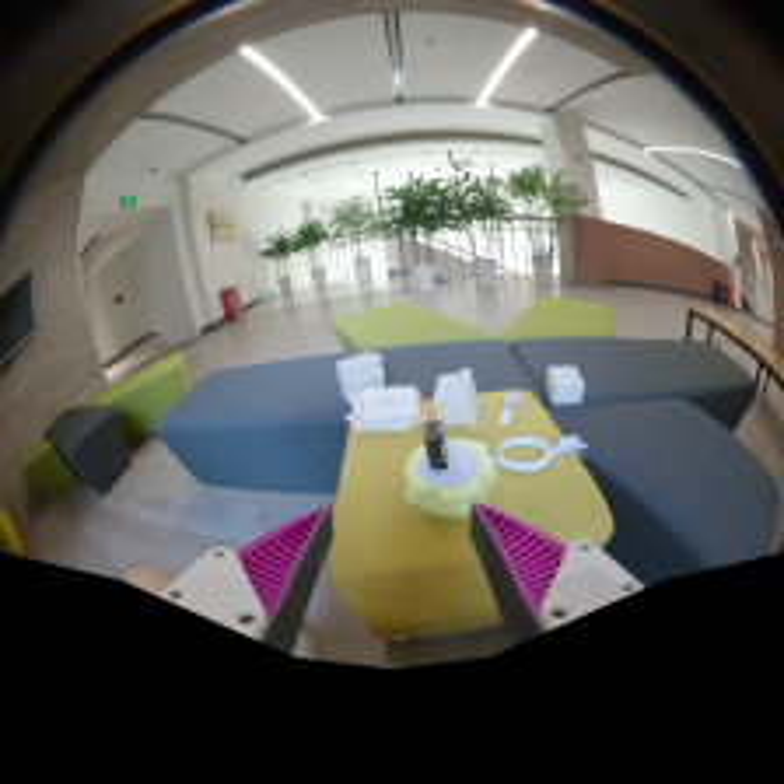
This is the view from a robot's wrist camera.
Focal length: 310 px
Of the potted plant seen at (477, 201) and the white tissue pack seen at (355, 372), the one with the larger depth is the potted plant.
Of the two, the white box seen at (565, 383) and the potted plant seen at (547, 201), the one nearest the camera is the white box.
